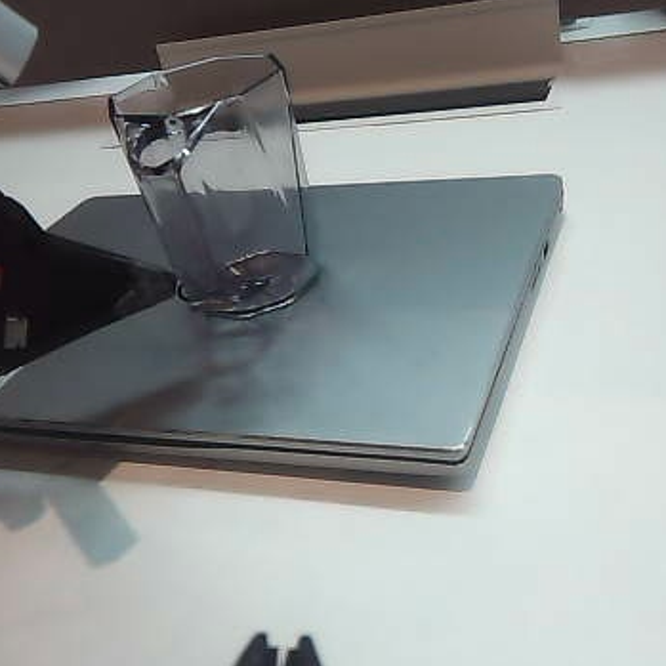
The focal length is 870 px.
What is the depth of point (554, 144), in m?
0.561
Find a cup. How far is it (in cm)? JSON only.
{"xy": [208, 140], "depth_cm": 35.1}
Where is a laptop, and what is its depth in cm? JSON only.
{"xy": [378, 374], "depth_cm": 35.1}
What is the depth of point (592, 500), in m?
0.297
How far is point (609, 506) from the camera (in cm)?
29.3
